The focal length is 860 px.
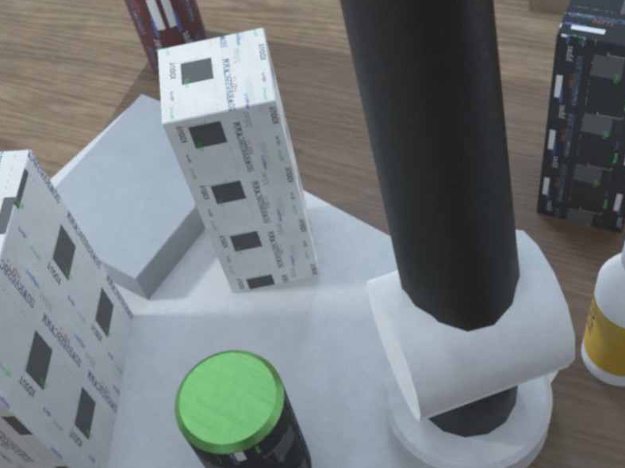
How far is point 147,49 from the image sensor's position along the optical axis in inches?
32.43

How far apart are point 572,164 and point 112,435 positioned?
1.287 feet

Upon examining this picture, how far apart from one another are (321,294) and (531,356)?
0.239 meters

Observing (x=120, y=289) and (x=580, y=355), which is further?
(x=120, y=289)

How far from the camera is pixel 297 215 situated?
0.626 m

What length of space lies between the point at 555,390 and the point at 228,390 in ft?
0.799

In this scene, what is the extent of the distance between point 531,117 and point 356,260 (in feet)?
0.684

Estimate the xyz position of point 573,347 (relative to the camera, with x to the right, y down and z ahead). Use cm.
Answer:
(14.4, 6.3, 47.8)

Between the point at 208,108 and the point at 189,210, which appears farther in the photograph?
the point at 189,210

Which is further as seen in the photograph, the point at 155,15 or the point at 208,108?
the point at 155,15

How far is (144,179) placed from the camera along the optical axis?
0.734 m

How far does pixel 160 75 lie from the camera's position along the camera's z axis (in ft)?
1.830

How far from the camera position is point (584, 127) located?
0.600 m

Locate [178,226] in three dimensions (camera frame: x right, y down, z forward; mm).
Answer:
(-109, -6, 699)

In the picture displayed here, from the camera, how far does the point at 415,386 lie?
18.28 inches

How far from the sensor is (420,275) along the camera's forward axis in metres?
0.449

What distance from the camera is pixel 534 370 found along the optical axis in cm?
48.1
